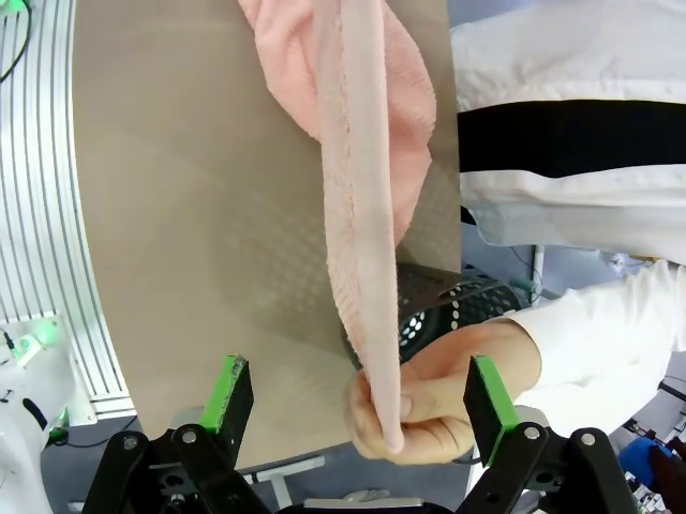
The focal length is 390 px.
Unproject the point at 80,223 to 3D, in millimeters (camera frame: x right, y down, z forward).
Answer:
(-461, -71, 567)

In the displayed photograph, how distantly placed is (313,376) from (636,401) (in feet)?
4.595

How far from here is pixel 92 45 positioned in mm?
394

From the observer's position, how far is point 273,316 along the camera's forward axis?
1.897 ft

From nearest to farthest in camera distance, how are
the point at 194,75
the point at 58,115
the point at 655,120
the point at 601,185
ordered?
1. the point at 655,120
2. the point at 601,185
3. the point at 194,75
4. the point at 58,115

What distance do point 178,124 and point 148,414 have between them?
1.472 feet

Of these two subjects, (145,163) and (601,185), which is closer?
(601,185)

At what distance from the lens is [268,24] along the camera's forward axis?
1.462 ft

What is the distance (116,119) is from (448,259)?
0.574 m

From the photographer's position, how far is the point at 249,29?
46.7cm

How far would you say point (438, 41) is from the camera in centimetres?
56.6

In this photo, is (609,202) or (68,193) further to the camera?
(68,193)

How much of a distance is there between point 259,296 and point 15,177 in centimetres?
50.8

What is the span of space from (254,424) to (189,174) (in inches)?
16.44

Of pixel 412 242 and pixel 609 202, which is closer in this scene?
pixel 609 202

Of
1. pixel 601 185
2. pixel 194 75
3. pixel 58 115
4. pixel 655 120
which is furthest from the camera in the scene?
pixel 58 115

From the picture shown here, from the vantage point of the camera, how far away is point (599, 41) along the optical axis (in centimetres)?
35.0

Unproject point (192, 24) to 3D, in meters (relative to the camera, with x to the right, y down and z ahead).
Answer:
(-0.211, -0.334, 0.437)

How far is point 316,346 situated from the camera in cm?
61.4

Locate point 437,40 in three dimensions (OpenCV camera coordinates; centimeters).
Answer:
(15.7, -37.6, 56.4)

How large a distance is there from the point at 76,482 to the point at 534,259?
2.664m

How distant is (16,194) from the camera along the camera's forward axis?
507 millimetres

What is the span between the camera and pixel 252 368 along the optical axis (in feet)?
1.920
